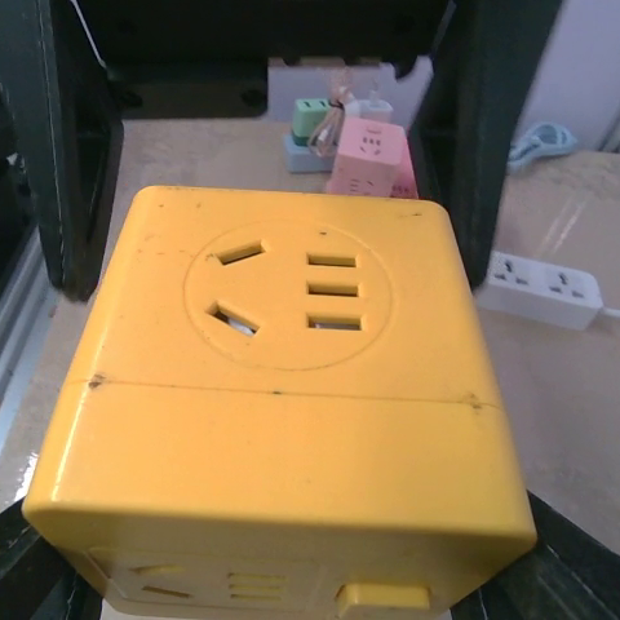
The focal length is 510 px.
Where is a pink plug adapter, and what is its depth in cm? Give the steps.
Pixel: (368, 155)
Opposite edges: (337, 152), (398, 168)
Size in the image = √((398 − 337)² + (168 − 152)²) = 63 px
True size ≈ 5.8 cm
Distance from the camera = focal length × true size / size in the image = 510 × 5.8 / 63 = 47.0 cm
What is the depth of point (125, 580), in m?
0.07
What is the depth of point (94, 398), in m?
0.06
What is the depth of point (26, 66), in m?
0.10
